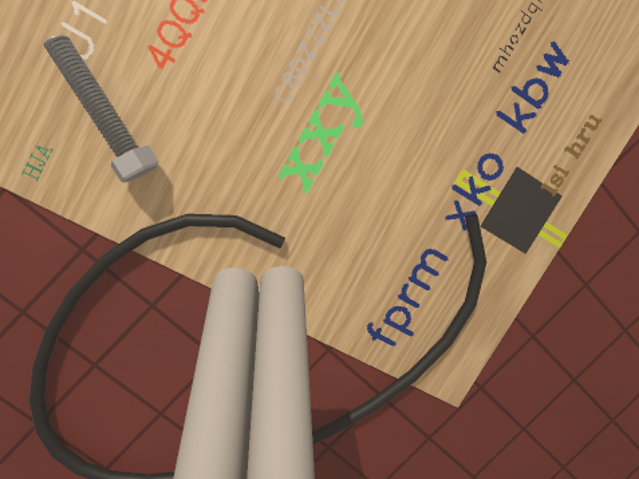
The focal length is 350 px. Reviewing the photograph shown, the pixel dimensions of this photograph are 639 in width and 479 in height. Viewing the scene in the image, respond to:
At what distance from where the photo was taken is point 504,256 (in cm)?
18.4

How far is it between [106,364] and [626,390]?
287 mm

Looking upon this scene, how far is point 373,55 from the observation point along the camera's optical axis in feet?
0.50

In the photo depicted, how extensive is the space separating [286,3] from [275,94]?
0.125 feet

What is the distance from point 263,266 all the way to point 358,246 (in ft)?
0.15

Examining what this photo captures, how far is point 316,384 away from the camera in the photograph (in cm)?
18.5

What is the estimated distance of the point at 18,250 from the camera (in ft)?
0.49

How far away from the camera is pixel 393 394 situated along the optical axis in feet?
0.61

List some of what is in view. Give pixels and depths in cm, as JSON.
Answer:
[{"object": "bolt", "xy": [101, 111], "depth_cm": 13.1}]

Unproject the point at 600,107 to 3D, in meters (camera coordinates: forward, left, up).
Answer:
(0.175, -0.140, 0.066)

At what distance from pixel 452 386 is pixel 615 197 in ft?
0.43

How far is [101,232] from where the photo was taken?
151mm

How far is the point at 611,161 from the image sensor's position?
18.2cm

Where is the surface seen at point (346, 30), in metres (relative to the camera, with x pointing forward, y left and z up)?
(0.149, -0.012, 0.093)

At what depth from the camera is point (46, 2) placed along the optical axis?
128mm
